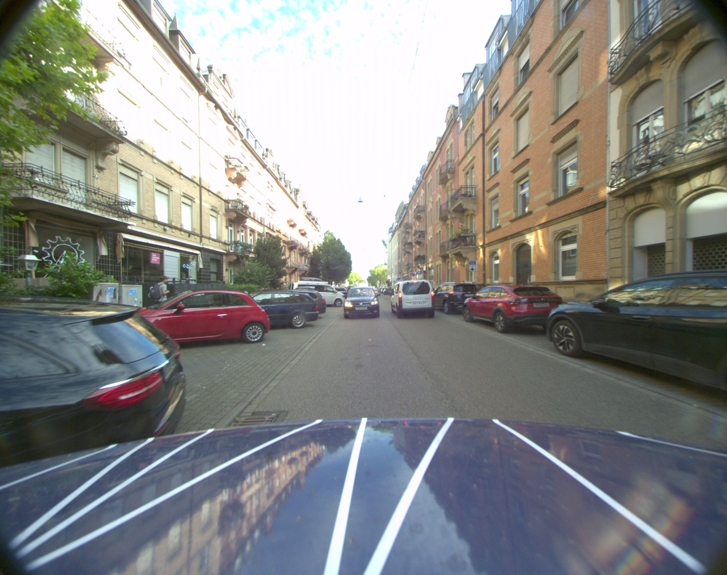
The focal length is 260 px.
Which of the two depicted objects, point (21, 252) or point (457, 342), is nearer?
point (457, 342)

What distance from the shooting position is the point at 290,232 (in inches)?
1629

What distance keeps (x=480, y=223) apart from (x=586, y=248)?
8.87 metres

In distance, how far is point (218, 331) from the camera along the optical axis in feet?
21.3

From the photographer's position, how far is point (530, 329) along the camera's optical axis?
714 cm

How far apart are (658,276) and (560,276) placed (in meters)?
2.98

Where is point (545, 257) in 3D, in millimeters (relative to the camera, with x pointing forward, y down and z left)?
(11370, -1484, -8047)

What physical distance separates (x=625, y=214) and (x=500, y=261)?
24.5ft

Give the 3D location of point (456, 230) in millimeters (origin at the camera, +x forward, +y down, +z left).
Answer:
(19021, -4407, -6790)

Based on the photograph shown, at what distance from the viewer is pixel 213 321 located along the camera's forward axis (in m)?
6.44

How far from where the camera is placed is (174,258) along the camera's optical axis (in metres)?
15.9

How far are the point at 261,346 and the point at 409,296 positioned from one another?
7017mm

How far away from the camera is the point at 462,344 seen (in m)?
7.18

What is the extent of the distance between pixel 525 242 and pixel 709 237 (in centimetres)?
680

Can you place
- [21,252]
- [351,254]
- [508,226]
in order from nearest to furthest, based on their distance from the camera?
[21,252] → [508,226] → [351,254]

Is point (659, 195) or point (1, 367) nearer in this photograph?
point (1, 367)

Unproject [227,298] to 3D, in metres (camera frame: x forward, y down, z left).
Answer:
(6.83, 0.23, 3.69)

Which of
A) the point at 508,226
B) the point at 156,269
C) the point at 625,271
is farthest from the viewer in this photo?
the point at 156,269

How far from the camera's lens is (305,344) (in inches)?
303

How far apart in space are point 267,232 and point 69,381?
3172 centimetres

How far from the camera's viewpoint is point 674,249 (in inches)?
262

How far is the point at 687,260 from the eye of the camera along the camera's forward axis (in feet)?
26.2

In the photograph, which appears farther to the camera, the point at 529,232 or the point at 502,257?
the point at 502,257
